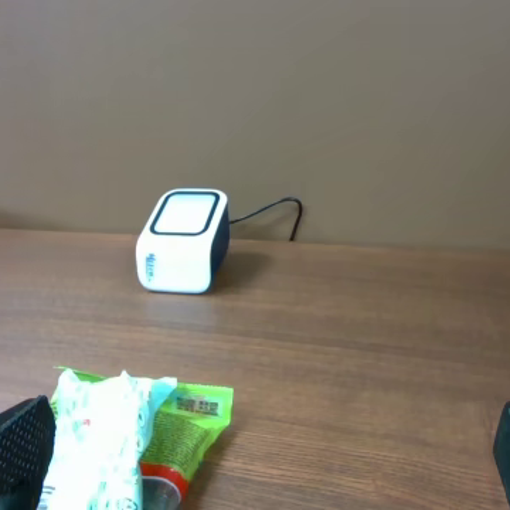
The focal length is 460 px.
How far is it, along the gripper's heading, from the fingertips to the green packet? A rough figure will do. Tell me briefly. Still 17 cm.
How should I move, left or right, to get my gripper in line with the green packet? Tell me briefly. The green packet? left.
